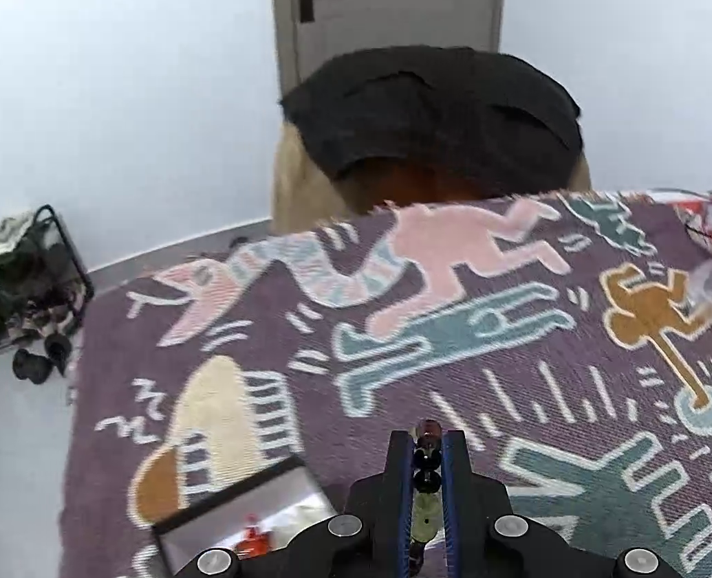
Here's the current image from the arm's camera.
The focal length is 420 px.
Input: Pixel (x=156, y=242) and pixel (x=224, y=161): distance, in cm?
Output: 47.1 centimetres
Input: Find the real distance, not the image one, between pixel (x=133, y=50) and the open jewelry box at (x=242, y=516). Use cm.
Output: 158.4 centimetres
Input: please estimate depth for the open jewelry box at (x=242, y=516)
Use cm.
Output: 22.2 centimetres
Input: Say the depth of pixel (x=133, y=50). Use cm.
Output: 119.4 centimetres
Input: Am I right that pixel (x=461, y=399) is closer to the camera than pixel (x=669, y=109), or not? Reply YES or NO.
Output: YES
